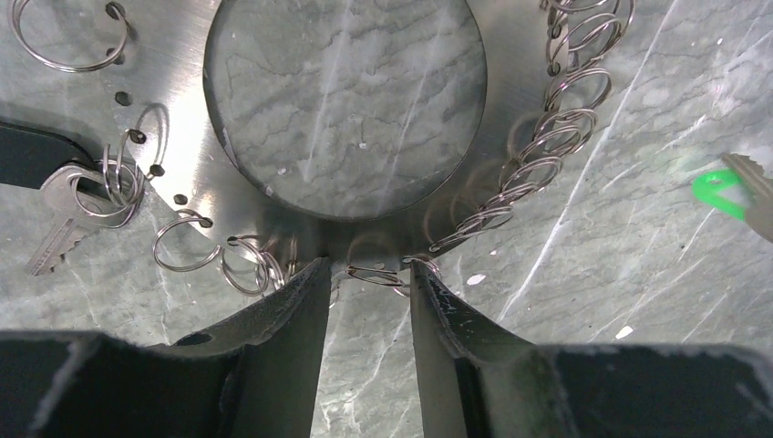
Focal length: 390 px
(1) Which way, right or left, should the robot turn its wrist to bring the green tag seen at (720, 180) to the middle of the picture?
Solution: Right.
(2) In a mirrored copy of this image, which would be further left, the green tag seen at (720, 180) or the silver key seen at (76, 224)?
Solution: The green tag.
